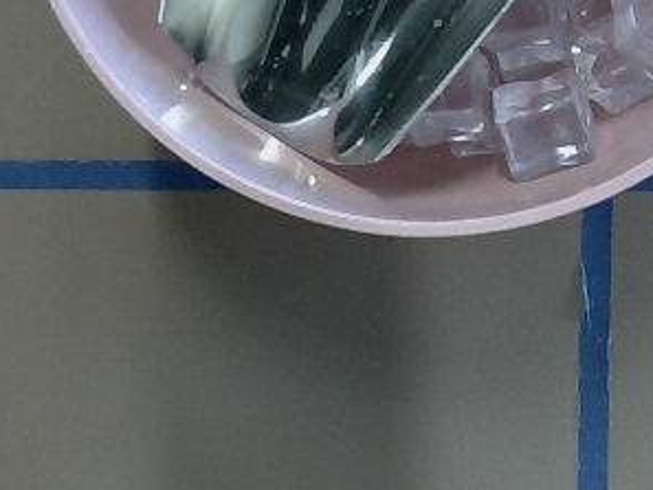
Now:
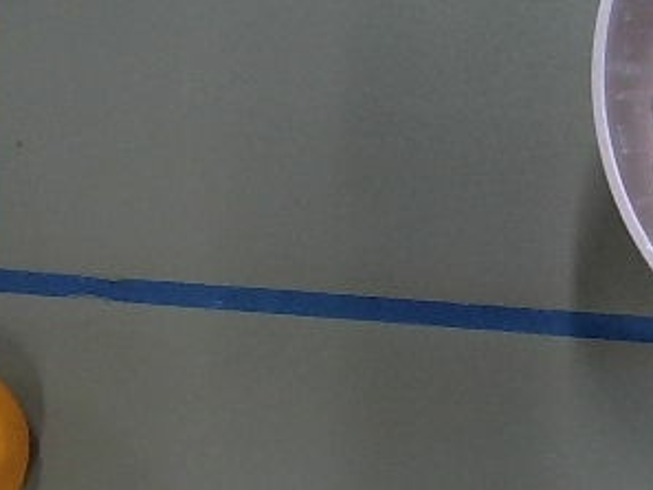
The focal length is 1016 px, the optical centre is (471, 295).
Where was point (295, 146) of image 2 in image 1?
out of view
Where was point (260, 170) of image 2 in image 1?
out of view
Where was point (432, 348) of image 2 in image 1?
out of view
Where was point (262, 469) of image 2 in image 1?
out of view
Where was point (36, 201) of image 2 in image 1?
out of view
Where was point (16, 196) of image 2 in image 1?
out of view
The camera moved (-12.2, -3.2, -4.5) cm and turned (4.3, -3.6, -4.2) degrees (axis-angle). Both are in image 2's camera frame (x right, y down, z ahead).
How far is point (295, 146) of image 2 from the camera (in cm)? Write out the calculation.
Same point in image 1: out of view, so can't triangulate
Depth by eye ≈ 41.0 cm
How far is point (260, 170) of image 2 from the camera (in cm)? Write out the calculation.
Same point in image 1: out of view, so can't triangulate
Depth by eye ≈ 41.2 cm
